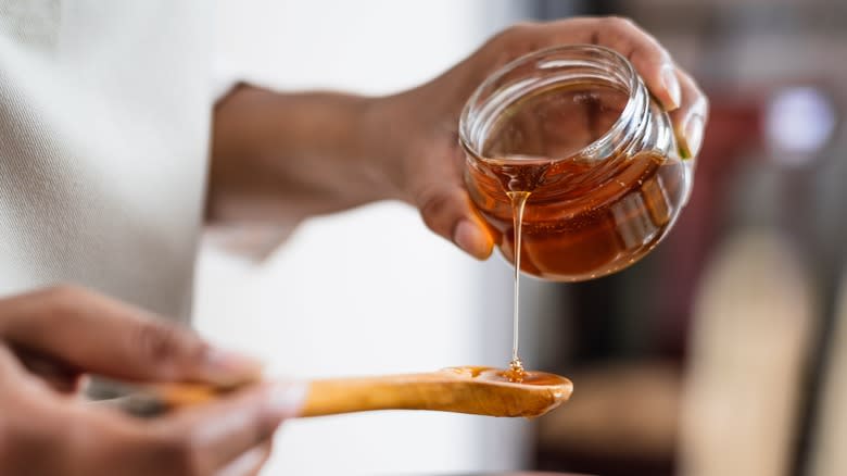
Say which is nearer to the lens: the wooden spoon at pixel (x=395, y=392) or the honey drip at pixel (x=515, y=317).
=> the wooden spoon
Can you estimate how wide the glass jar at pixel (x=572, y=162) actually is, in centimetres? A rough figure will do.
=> 8 cm
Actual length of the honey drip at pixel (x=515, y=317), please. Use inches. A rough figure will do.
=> 3 in
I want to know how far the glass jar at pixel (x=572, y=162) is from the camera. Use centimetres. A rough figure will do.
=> 50 cm
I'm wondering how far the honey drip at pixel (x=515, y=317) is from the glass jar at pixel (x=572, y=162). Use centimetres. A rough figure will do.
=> 7 cm
